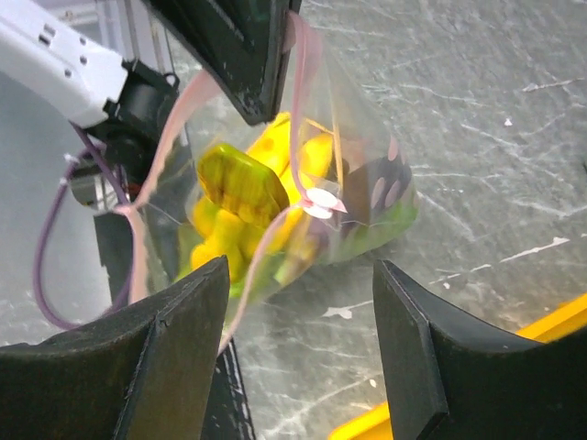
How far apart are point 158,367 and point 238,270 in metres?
0.14

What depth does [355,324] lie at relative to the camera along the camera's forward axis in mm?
448

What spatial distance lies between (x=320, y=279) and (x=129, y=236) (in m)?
0.23

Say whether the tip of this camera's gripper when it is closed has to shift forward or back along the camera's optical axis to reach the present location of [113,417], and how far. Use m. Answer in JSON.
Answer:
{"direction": "back", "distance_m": 0.083}

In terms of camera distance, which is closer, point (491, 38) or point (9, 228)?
point (9, 228)

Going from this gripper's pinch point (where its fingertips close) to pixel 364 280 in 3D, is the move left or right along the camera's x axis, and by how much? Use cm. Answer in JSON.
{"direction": "right", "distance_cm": 8.1}

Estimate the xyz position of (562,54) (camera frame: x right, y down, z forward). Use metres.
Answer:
(0.416, -0.256, 0.584)

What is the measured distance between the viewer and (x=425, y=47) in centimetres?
58.7

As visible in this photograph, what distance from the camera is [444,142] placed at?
53.0cm

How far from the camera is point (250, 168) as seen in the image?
19.7 cm

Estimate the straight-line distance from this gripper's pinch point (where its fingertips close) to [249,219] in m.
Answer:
0.07

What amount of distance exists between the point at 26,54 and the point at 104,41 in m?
0.29

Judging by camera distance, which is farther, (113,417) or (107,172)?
(107,172)

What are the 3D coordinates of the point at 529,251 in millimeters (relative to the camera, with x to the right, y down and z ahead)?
(295, 39, 477)

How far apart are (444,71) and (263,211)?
0.48 metres

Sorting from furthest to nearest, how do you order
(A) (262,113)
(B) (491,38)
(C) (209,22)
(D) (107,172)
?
(B) (491,38) → (D) (107,172) → (A) (262,113) → (C) (209,22)

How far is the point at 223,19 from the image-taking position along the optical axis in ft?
0.54

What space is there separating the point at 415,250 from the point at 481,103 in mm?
250

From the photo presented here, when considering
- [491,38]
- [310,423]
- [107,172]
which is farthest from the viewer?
[491,38]

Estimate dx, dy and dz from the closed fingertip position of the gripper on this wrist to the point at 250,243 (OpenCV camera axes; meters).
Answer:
(-0.027, -0.005, 0.075)

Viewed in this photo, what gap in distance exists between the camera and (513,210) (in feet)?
1.63

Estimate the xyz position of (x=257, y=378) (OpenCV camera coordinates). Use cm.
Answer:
(-3.8, 17.0, 43.0)

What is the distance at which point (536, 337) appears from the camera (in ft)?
1.26

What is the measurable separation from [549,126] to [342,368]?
0.44 metres

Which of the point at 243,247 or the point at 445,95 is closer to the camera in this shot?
the point at 243,247

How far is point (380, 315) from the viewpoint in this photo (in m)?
0.13

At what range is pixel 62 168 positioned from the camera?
511mm
